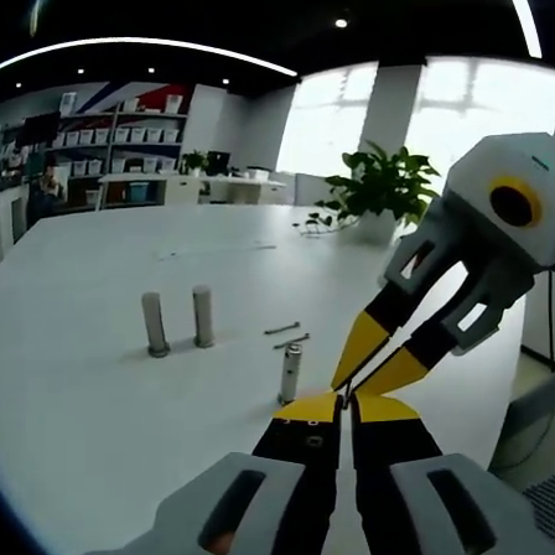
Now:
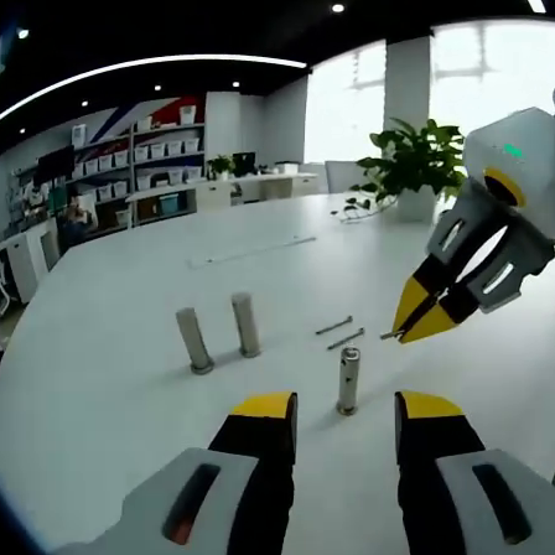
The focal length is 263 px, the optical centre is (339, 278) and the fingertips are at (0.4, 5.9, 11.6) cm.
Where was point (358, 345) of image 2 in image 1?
[302, 344]
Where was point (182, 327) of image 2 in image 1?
[146, 310]
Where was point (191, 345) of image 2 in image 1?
[151, 328]
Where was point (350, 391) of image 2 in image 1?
[291, 384]
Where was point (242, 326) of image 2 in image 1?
[199, 317]
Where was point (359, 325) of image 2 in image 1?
[305, 330]
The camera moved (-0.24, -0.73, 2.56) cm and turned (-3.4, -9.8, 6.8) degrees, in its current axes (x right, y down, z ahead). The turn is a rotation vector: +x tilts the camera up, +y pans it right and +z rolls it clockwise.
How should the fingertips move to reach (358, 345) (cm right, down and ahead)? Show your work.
In image 1: (302, 344)
Lens distortion: too large to triangulate
Estimated depth ≈ 27.5 cm
Right of the camera = (x - centre x) · depth / focal length = (358 - 339) · 27.5 / 263 = 2.0 cm
Down from the camera = (y - centre y) · depth / focal length = (345 - 278) · 27.5 / 263 = 7.0 cm
Offset = (right, down, depth) - fingertips = (2.0, 7.0, 27.5) - (0.4, 5.9, 11.6) = (1.6, 1.1, 15.9) cm
Is that point where the fingertips would close? no
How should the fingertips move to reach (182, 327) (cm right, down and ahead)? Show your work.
In image 1: (146, 310)
Lens distortion: too large to triangulate
Estimated depth ≈ 19.7 cm
Right of the camera ≈ -13.7 cm
Down from the camera ≈ 4.3 cm
Offset = (right, down, depth) - fingertips = (-13.7, 4.3, 19.7) - (0.4, 5.9, 11.6) = (-14.1, -1.6, 8.1) cm
Is that point where the fingertips would close? no
